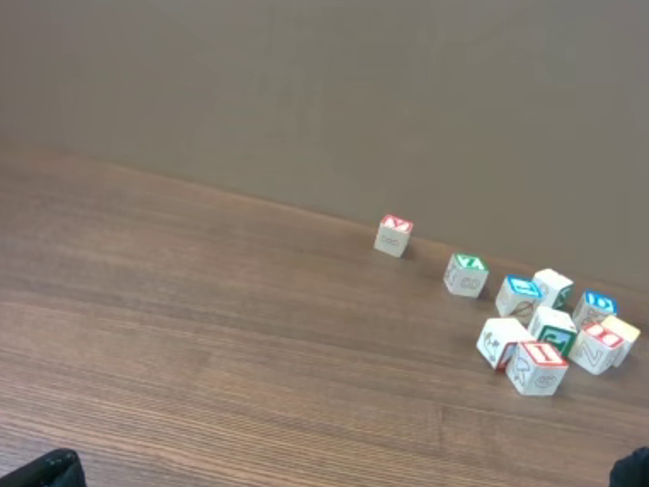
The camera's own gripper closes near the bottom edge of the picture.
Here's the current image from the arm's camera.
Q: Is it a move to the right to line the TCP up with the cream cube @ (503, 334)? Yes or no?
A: yes
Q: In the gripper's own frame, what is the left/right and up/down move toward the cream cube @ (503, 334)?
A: right: 4.5 inches, then down: 6.2 inches
